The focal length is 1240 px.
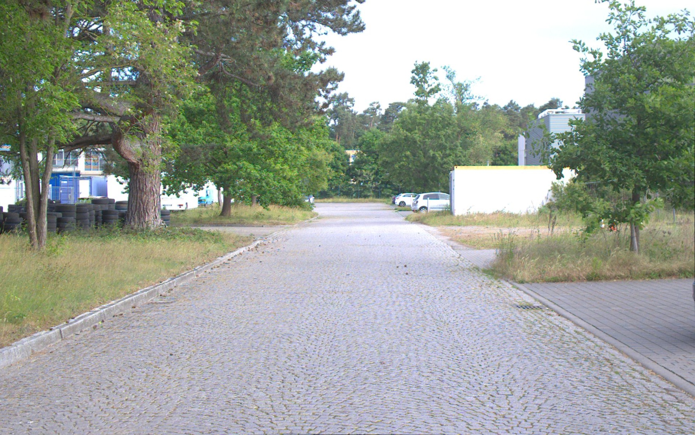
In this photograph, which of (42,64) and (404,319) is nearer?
(404,319)

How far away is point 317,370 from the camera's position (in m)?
10.8

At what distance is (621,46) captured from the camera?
80.6ft

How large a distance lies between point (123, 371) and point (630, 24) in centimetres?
1540

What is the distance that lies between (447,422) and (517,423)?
49cm

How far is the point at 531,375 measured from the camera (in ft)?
35.4

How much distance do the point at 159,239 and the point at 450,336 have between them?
1669 centimetres

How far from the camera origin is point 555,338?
45.3 ft

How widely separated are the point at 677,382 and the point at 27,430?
571 centimetres

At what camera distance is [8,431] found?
326 inches

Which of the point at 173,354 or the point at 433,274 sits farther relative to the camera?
the point at 433,274

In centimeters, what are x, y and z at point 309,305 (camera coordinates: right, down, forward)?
(-50, 129, 1745)

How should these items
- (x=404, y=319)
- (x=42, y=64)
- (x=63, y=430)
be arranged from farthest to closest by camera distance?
(x=42, y=64) → (x=404, y=319) → (x=63, y=430)

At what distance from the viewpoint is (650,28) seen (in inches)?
927

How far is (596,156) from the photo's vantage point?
23.5 meters

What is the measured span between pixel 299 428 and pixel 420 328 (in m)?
6.29

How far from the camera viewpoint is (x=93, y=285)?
17.5 meters

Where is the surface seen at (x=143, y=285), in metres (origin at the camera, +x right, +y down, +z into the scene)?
(-3.14, 1.12, 19.30)

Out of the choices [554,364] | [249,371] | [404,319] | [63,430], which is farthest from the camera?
[404,319]

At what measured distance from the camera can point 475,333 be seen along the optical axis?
14138 mm

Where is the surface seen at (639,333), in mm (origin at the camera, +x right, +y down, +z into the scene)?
(3477, 1415, 14658)

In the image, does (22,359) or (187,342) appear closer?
(22,359)

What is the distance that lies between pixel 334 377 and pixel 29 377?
280 cm
